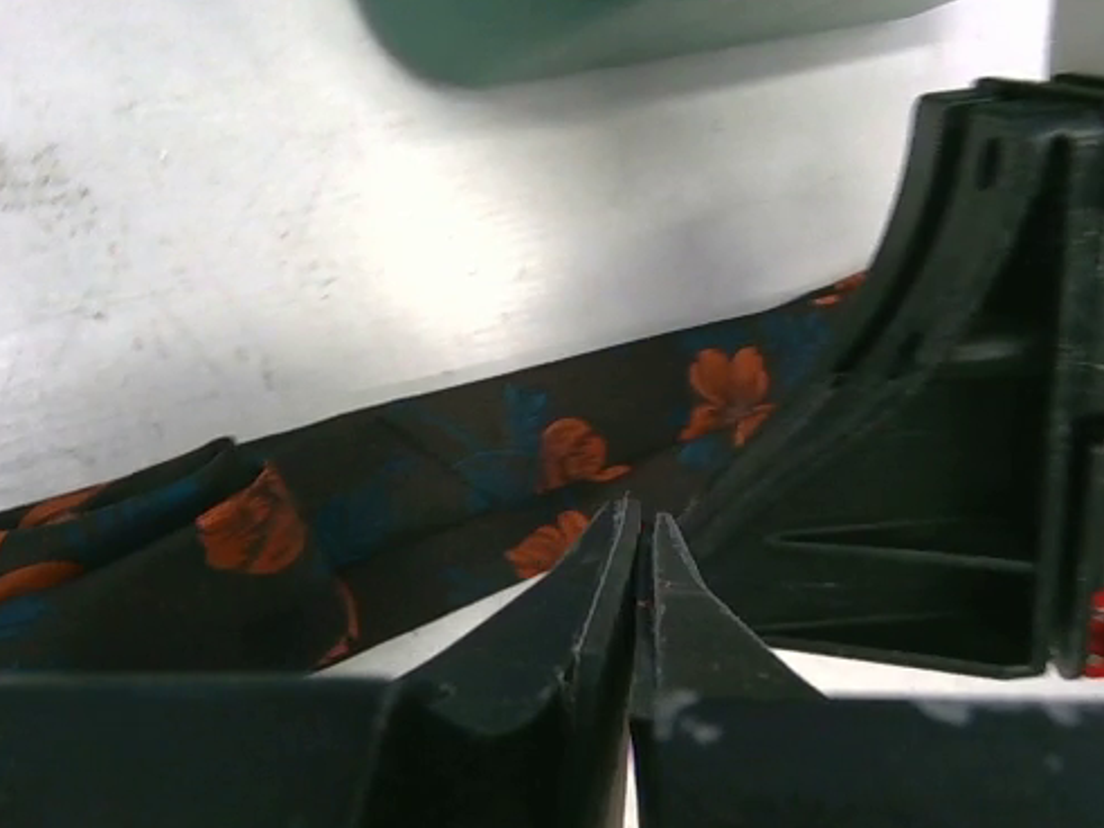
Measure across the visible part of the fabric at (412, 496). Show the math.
Real size: about 5.0 cm
Edge pixels: (389, 406), (442, 613)
Apparent size = sqrt((442 - 389)^2 + (613 - 406)^2) = 214 px
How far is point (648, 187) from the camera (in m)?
0.275
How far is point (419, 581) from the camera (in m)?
0.203
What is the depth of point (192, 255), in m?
0.180
